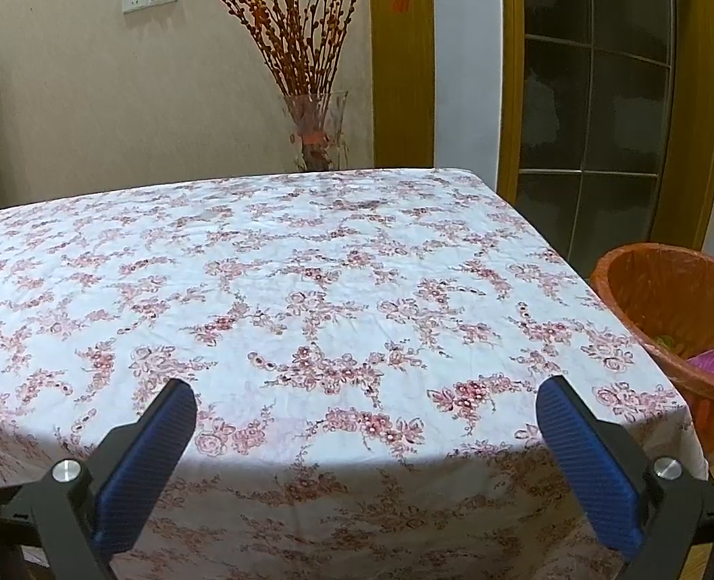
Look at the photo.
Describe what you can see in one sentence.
A table draped in a floral cloth stands in a room, with a clear vase of tall stems behind it, a bin and a paned door to the right, and my two gripper fingers in the foreground.
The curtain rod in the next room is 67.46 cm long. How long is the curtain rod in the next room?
The curtain rod is 67.46 cm long.
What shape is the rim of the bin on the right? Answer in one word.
Round
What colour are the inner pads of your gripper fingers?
The pads are blue.
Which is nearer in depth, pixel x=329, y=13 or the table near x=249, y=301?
The table near x=249, y=301
